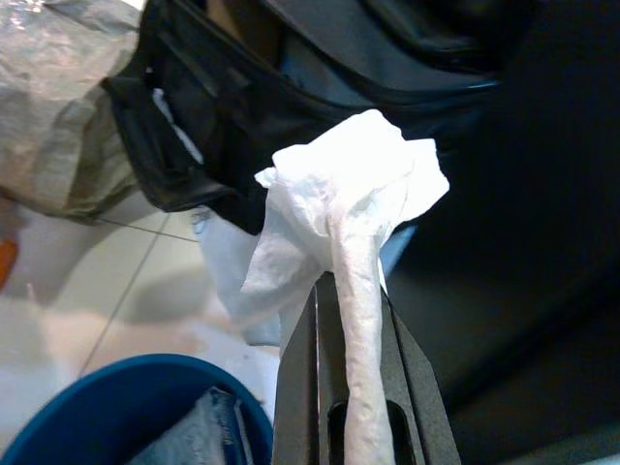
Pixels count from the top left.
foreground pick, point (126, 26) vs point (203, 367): point (203, 367)
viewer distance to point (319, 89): 13.4 inches
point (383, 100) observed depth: 12.2 inches
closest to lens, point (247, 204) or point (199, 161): point (247, 204)
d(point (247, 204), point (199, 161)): 5.6 inches
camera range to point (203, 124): 19.1 inches
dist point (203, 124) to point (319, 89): 7.9 inches
